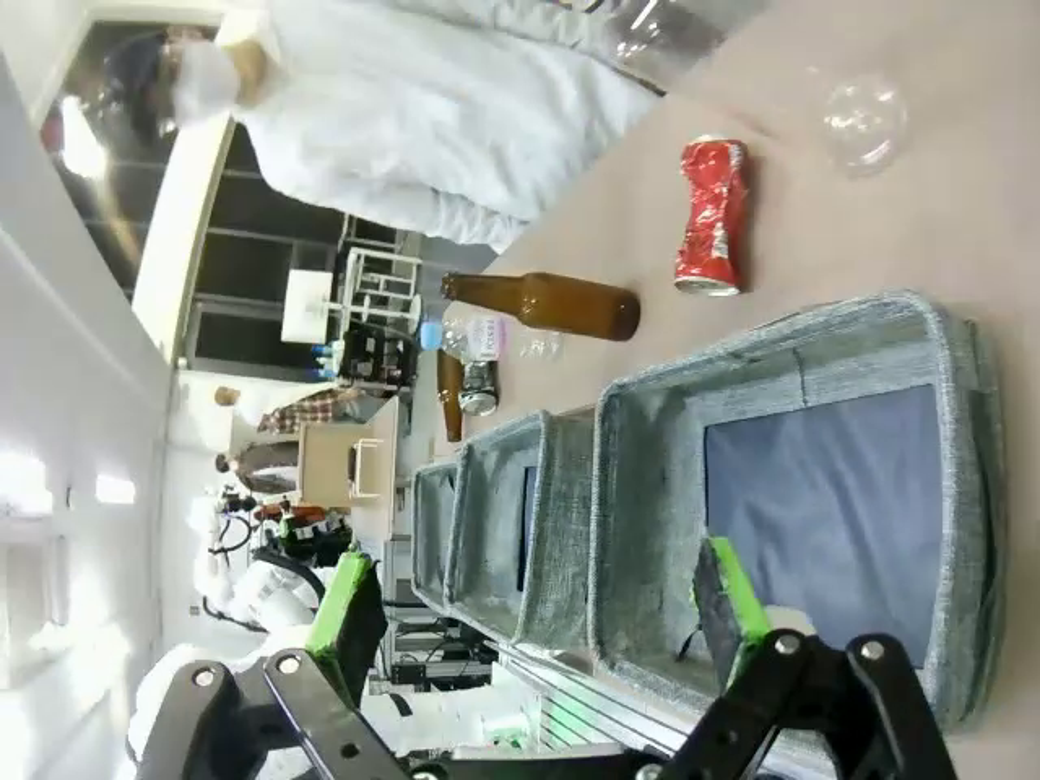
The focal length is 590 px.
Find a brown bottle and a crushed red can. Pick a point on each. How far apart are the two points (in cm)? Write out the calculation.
Brown bottle: pixel (546, 301), depth ≈ 52.2 cm
Crushed red can: pixel (712, 163), depth ≈ 41.6 cm
Difference across the image ≈ 15.9 cm
Depth difference = 52.2 − 41.6 = 10.6 cm
Total distance = √(difference across the image² + depth difference²) = √(15.9² + 10.6²) = 19.1 cm
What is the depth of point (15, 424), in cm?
197.1
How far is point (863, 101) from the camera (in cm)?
31.6
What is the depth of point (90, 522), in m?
2.89
